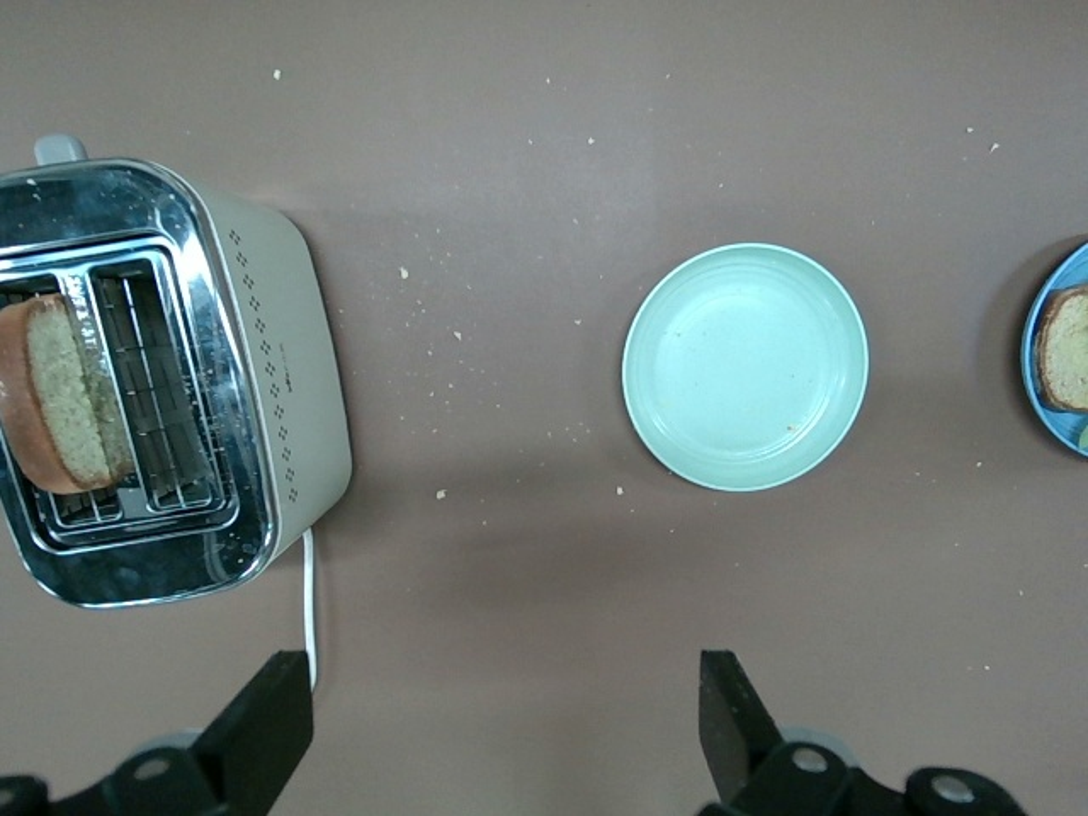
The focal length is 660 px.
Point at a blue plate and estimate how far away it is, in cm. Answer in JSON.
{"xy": [745, 356], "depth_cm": 54.2}
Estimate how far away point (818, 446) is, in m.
0.55
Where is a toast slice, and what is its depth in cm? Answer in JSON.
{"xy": [62, 420], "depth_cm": 33.1}
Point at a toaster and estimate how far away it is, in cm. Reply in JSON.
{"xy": [187, 281], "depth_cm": 35.2}
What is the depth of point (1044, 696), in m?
0.60
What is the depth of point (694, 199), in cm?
52.7
